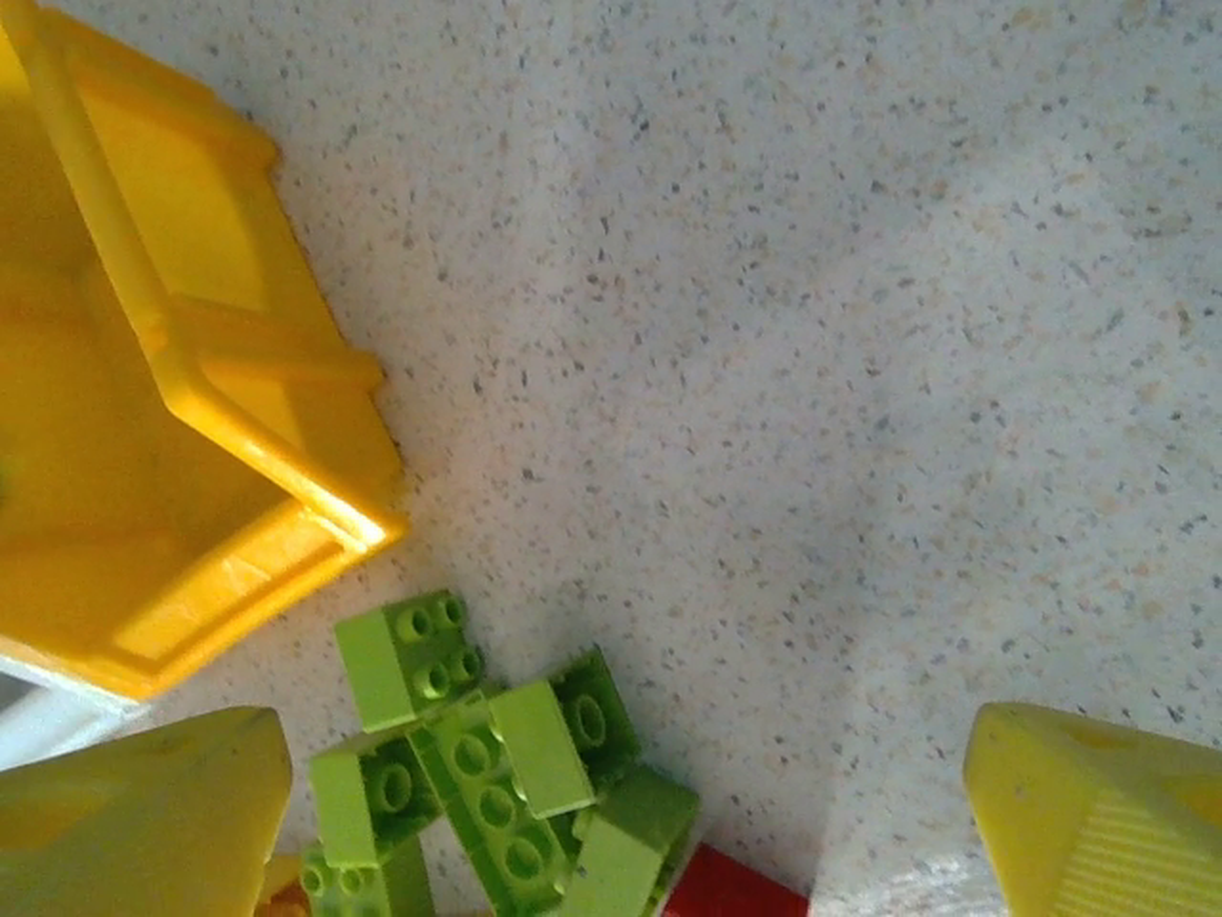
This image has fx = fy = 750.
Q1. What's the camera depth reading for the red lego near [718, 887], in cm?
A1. Approximately 18.9 cm.

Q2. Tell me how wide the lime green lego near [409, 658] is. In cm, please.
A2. About 3.5 cm across.

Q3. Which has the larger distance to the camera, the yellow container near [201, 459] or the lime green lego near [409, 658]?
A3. The yellow container is the more distant one.

